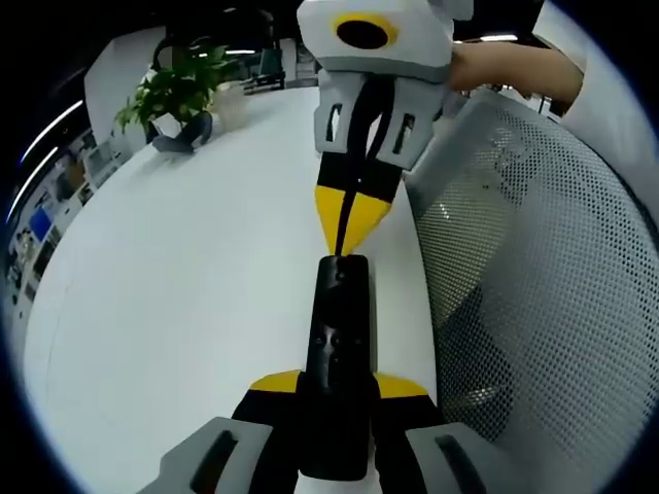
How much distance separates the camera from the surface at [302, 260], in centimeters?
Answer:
18.0cm
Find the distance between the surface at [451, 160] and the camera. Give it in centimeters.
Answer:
18.5cm
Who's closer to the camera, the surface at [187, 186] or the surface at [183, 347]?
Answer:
the surface at [183, 347]
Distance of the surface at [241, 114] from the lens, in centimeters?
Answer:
42.4cm
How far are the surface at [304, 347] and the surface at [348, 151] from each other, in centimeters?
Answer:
12.9cm
